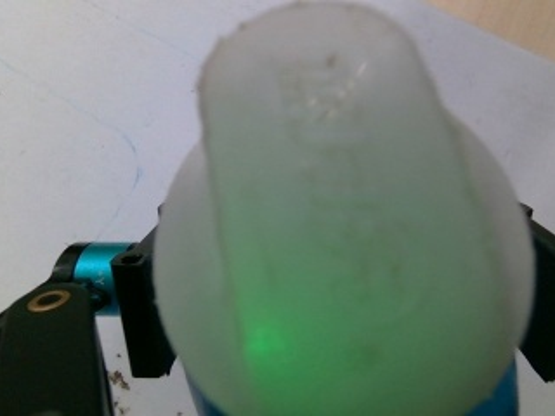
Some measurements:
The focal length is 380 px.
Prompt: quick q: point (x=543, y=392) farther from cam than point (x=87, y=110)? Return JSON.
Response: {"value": false}

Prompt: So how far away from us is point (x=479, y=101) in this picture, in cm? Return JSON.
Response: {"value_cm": 23.5}

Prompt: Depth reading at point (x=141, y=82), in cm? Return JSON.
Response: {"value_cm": 26.5}

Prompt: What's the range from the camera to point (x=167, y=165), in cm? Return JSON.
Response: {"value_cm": 24.6}

